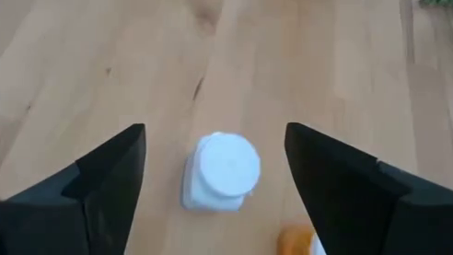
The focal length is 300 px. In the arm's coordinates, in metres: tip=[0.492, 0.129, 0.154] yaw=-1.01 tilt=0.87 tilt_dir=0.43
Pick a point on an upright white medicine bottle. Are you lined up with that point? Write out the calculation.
Upright white medicine bottle: pixel (221, 172)
Going straight down, the gripper lands at: (174, 199)
Offset right in the image ≈ 0.020 m
Offset up in the image ≈ 0.005 m
Image right, in the arm's axes = (cos(yaw), sin(yaw)) = (cos(-1.01), sin(-1.01)) = (0.532, -0.847)
Image up, in the arm's axes = (-sin(yaw), cos(yaw)) = (0.847, 0.532)
Move = offset right × image right + offset up × image up = 0.020 × (0.532, -0.847) + 0.005 × (0.847, 0.532) = (0.015, -0.014) m
New position = tip + move = (0.492, 0.129) + (0.015, -0.014) = (0.507, 0.115) m
Distance to move = √(0.015² + (-0.014)²) = 0.021 m
Lined up (within 0.02 m)? 0.021 ≥ 0.02, so no
